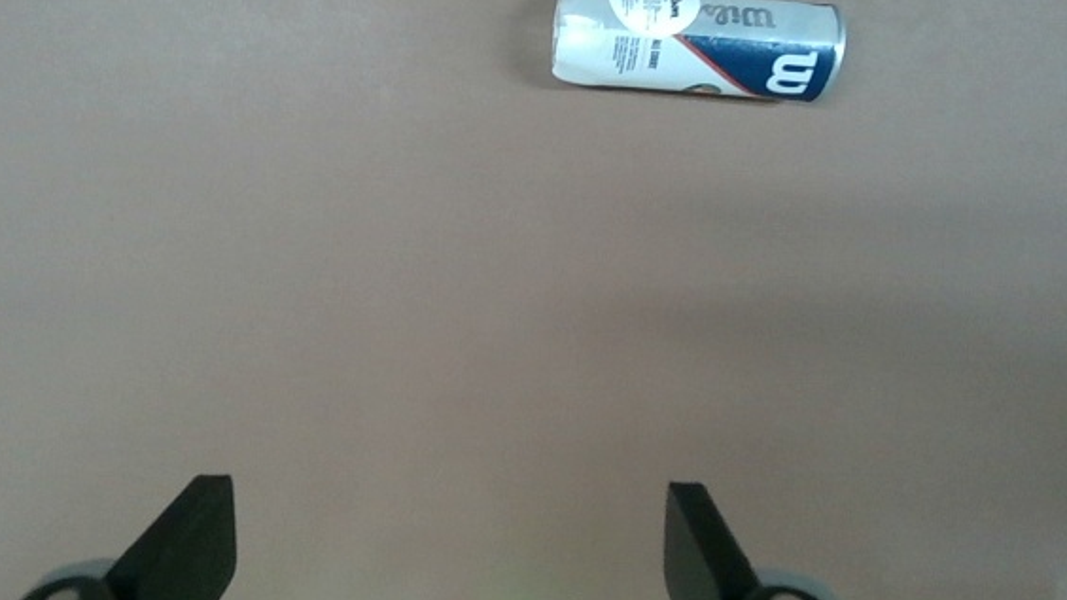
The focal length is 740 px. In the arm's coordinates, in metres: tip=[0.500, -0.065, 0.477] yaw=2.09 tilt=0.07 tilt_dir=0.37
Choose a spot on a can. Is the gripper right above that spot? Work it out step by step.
Can: at (636, 38)
Where the gripper would land: (492, 229)
Offset right in the image: about 0.111 m
Offset up in the image: about 0.151 m
Image right, in the arm's axes = (cos(yaw), sin(yaw)) = (cos(2.09), sin(2.09)) = (-0.496, 0.868)
Image up, in the arm's axes = (-sin(yaw), cos(yaw)) = (-0.868, -0.496)
Move = offset right * image right + offset up * image up = 0.111 * (-0.496, 0.868) + 0.151 * (-0.868, -0.496) = (-0.186, 0.021) m
Goal = tip + move = (0.500, -0.065) + (-0.186, 0.021) = (0.314, -0.044) m
Distance to move = sqrt((-0.186)^2 + 0.021^2) = 0.187 m
Lined up (within 0.02 m)? 0.187 >= 0.02, so no
